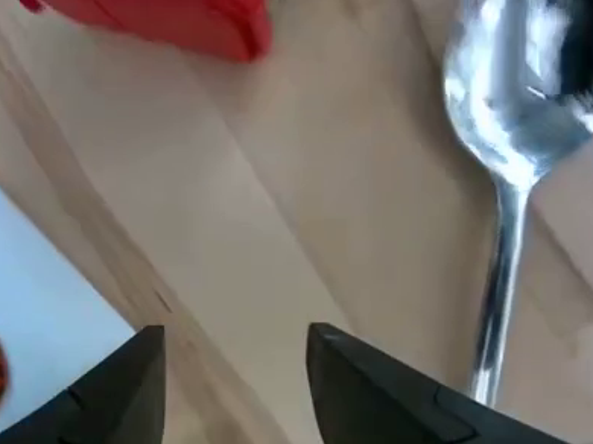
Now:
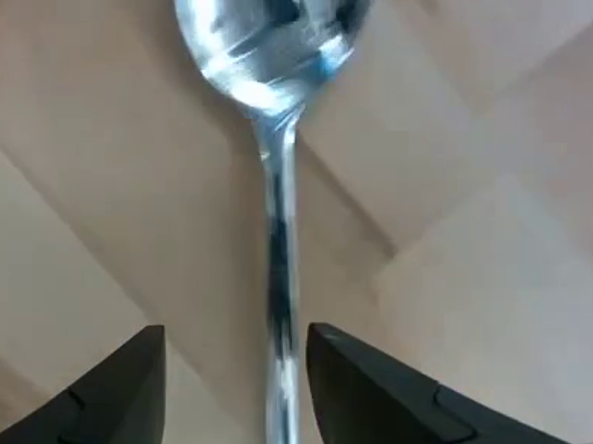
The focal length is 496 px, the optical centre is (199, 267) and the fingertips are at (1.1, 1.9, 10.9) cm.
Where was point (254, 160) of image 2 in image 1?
[487, 211]
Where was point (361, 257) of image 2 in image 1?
[567, 312]
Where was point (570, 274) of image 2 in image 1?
out of view
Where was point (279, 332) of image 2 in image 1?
[477, 366]
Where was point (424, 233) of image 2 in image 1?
out of view
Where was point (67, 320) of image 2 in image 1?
[281, 323]
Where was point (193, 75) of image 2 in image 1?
[447, 139]
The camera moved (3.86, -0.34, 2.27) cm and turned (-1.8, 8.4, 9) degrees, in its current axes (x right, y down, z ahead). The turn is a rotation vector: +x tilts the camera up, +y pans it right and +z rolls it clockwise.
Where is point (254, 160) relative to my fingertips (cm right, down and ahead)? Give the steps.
Same point in image 1: (487, 211)
Lens distortion: small
Corrected for the turn = (487, 211) rotated by (1.8, -8.4, -9) degrees = (386, 163)
Parallax in x = 386 - 254 = 132 px
Pixels from centre = 386 - 199 = 187 px
Depth = (focal length * move right - pixels from centre * move ahead) / parallax = (496 * 3.86 - 187 * 2.27) / 132 = (1914.56 - 424.49) / 132 = 1490.07 / 132 = 11.3 cm
Right of the camera = (x - centre x) * depth / focal length = (254 - 199) * 11.3 / 496 = 1.3 cm
Down from the camera = (y - centre y) * depth / focal length = (160 - 267) * 11.3 / 496 = -2.4 cm
Offset = (right, down, depth) - fingertips = (1.3, -2.4, 11.3) - (1.1, 1.9, 10.9) = (0.2, -4.3, 0.4) cm
Would closing now pinch that exact spot? no
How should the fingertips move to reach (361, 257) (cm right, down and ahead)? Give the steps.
Same point in image 1: (567, 312)
Lens distortion: small
Corrected for the turn = (567, 312) rotated by (1.8, -8.4, -9) degrees = (466, 246)
Parallax in x = 466 - 361 = 105 px
Pixels from centre = 466 - 199 = 267 px
Depth = (focal length * move right - pixels from centre * move ahead) / parallax = (496 * 3.86 - 267 * 2.27) / 105 = (1914.56 - 606.09) / 105 = 1308.47 / 105 = 12.5 cm
Right of the camera = (x - centre x) * depth / focal length = (361 - 199) * 12.5 / 496 = 4.1 cm
Down from the camera = (y - centre y) * depth / focal length = (257 - 267) * 12.5 / 496 = -0.3 cm
Offset = (right, down, depth) - fingertips = (4.1, -0.3, 12.5) - (1.1, 1.9, 10.9) = (3.0, -2.2, 1.6) cm
Would closing now pinch that exact spot? no
